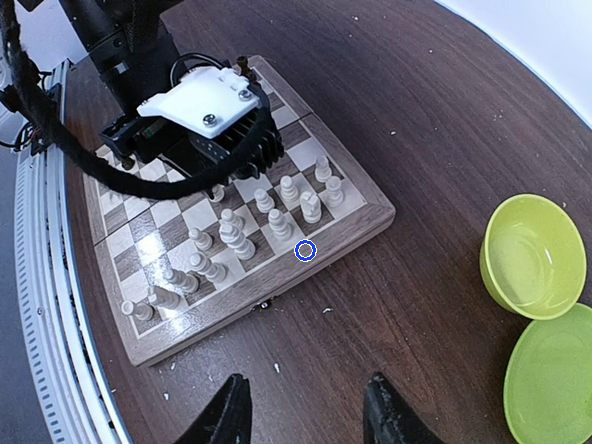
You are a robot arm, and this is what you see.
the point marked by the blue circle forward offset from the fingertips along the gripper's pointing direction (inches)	6.9
